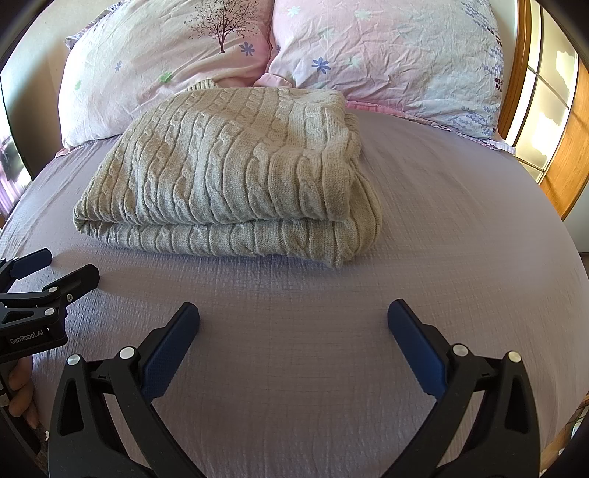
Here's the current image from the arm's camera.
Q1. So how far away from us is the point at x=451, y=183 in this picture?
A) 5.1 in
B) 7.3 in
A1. B)

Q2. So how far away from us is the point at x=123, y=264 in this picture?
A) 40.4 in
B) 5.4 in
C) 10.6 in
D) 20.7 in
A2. B)

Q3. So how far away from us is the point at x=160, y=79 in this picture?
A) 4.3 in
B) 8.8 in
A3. B)

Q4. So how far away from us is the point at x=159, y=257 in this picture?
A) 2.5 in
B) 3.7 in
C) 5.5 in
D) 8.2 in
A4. C)

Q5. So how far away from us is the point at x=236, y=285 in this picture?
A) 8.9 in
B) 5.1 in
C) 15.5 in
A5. B)

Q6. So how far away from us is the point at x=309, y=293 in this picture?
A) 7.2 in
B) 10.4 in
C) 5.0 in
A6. C)

